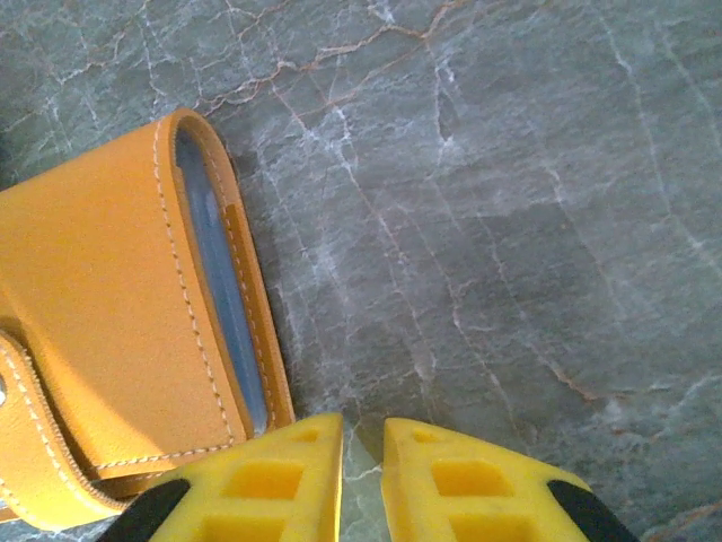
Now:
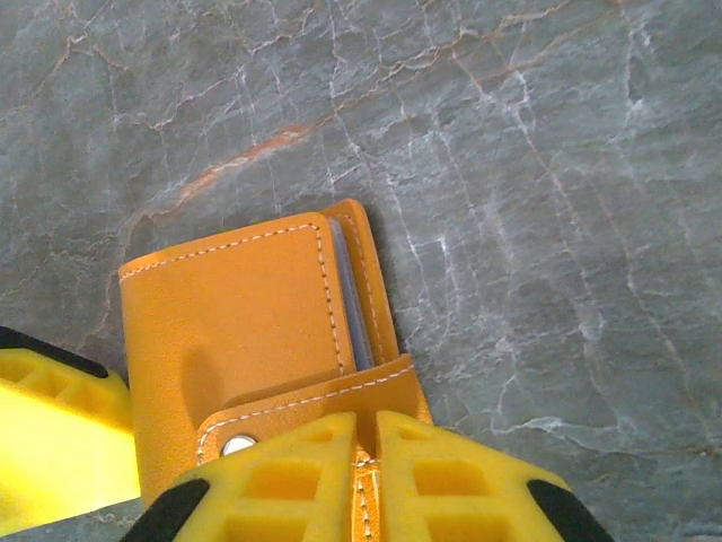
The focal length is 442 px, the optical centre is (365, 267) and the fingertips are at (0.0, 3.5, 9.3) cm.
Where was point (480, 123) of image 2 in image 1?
[305, 162]
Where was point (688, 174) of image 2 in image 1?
[497, 210]
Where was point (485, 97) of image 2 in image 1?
[308, 134]
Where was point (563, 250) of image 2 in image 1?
[394, 290]
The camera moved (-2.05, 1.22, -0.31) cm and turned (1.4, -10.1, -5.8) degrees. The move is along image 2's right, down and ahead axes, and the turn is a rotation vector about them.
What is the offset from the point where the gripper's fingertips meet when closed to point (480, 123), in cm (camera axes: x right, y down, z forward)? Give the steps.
Match in image 1: (305, 162)
Lens distortion: small
Corrected for the turn = (305, 162) rotated by (-1.4, 10.1, 5.8) degrees = (394, 172)
Parallax in x = 394 - 480 = -86 px
Pixels from centre = 394 - 365 = 29 px
Depth = (focal length × move right - pixels from centre × move ahead) / parallax = (442 × (-2.05) - 29 × (-0.31)) / (-86) = (-906.1 - (-8.99)) / (-86) = -897.11 / (-86) = 10.4 cm
Right of the camera = (x - centre x) × depth / focal length = (480 - 365) × 10.4 / 442 = 2.7 cm
Down from the camera = (y - centre y) × depth / focal length = (123 - 267) × 10.4 / 442 = -3.4 cm
Offset = (right, down, depth) - fingertips = (2.7, -3.4, 10.4) - (0.0, 3.5, 9.3) = (2.7, -6.9, 1.1) cm
Between the fingers? no
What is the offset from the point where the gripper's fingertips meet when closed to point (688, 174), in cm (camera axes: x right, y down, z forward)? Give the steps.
Match in image 1: (497, 210)
Lens distortion: small
Corrected for the turn = (497, 210) rotated by (-1.4, 10.1, 5.8) degrees = (592, 236)
Parallax in x = 592 - 688 = -96 px
Pixels from centre = 592 - 365 = 227 px
Depth = (focal length × move right - pixels from centre × move ahead) / parallax = (442 × (-2.05) - 227 × (-0.31)) / (-96) = (-906.1 - (-70.37)) / (-96) = -835.73 / (-96) = 8.7 cm
Right of the camera = (x - centre x) × depth / focal length = (688 - 365) × 8.7 / 442 = 6.4 cm
Down from the camera = (y - centre y) × depth / focal length = (174 - 267) × 8.7 / 442 = -1.8 cm
Offset = (right, down, depth) - fingertips = (6.4, -1.8, 8.7) - (0.0, 3.5, 9.3) = (6.4, -5.3, -0.6) cm
Between the fingers? no
